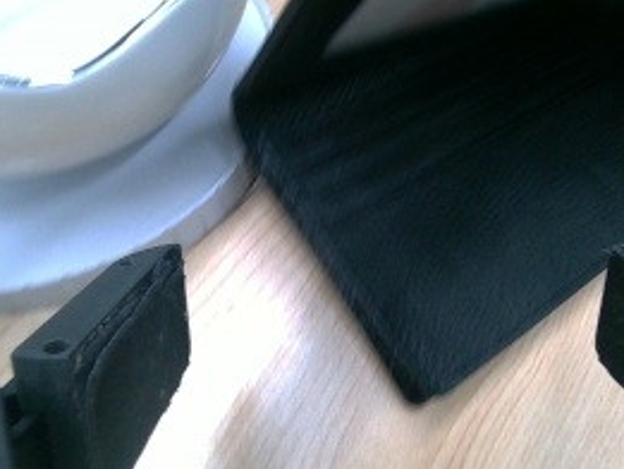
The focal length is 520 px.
distance from camera to the spot at [307, 460] (m): 0.136
camera range to the spot at [46, 8] (m): 0.187
the spot at [228, 120] z distance from camera (m): 0.171
the spot at [481, 252] depth (from camera) (m): 0.152
the spot at [366, 204] camera range (m): 0.157
distance from camera to the spot at [304, 319] (m): 0.154
